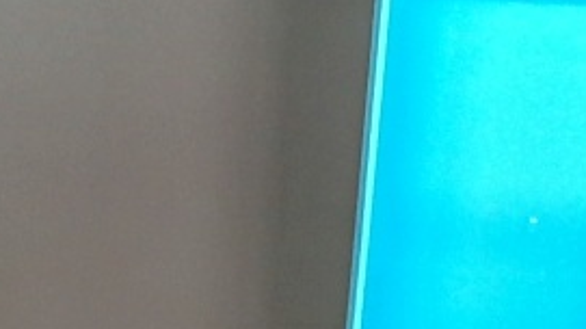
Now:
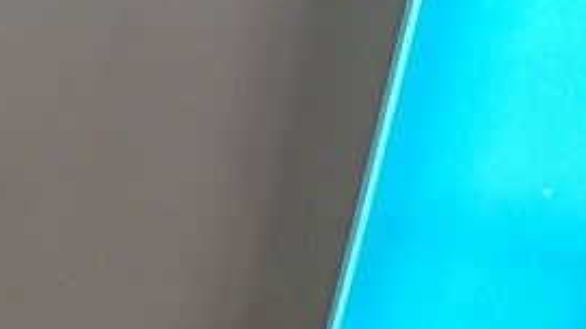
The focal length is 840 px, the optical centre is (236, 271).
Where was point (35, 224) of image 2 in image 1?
[45, 322]
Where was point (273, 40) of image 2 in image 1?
[249, 115]
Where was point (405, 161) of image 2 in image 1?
[392, 210]
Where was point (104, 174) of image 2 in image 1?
[106, 265]
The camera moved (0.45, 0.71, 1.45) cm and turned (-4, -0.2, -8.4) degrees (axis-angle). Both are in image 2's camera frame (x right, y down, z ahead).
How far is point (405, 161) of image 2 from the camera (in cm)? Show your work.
In image 1: (392, 210)
Lens distortion: small
With the camera's turn undone = (392, 210) rotated by (4, 0.2, 8.4) degrees = (408, 175)
Disparity in y = 175 - 161 = 14 px
Pixels from centre = 175 - 271 = -96 px
Depth = (focal length * move down - pixels from centre * move ahead) / disparity = (840 * 0.71 - (-96) * 1.45) / 14 = (596.4 - (-139.2)) / 14 = 735.6 / 14 = 52.5 cm
